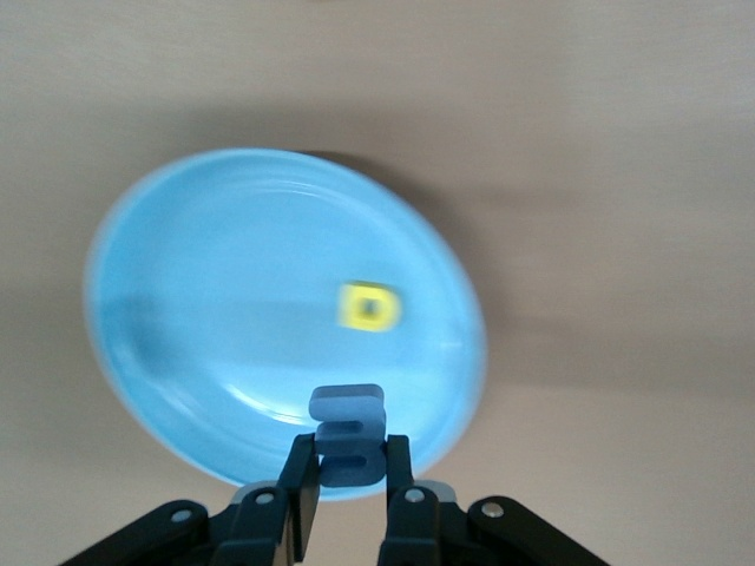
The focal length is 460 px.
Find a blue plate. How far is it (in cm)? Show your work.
Pixel: (257, 277)
Edge pixels: (89, 325), (475, 302)
Apparent size = sqrt((475 - 89)^2 + (325 - 302)^2) = 387 px
Real size ≈ 20.2 cm
Distance from the camera = focal length * real size / apparent size = 460 * 20.2 / 387 = 24.0 cm
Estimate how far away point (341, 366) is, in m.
0.251
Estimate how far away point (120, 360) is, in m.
0.251
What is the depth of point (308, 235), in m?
0.224
